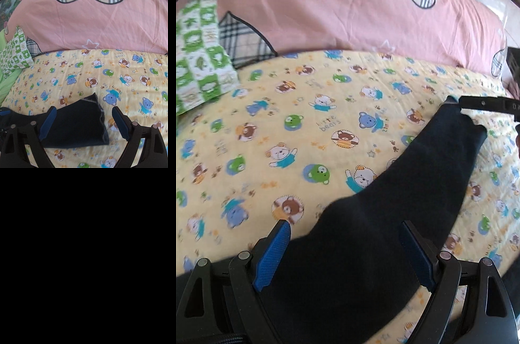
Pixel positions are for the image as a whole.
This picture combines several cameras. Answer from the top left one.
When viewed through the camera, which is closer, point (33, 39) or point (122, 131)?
point (122, 131)

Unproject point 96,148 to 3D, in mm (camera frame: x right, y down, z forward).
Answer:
(24, 123, 112)

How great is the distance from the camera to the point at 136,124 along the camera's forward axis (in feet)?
0.210

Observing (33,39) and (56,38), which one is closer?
(56,38)

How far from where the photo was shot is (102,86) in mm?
175

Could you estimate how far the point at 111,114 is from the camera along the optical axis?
138mm

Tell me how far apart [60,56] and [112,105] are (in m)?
0.247

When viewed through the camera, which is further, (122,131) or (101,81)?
(101,81)

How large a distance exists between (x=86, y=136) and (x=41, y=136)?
89 millimetres

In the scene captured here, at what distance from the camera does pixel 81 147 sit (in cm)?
12.3

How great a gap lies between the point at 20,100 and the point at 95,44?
375 mm

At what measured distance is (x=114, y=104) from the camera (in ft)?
0.481

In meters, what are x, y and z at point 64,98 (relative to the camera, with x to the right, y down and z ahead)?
(-0.049, 0.037, 0.198)

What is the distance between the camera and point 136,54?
191 mm

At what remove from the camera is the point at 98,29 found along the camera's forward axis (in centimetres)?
19.6

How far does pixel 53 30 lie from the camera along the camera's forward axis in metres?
0.222

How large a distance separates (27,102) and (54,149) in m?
0.196
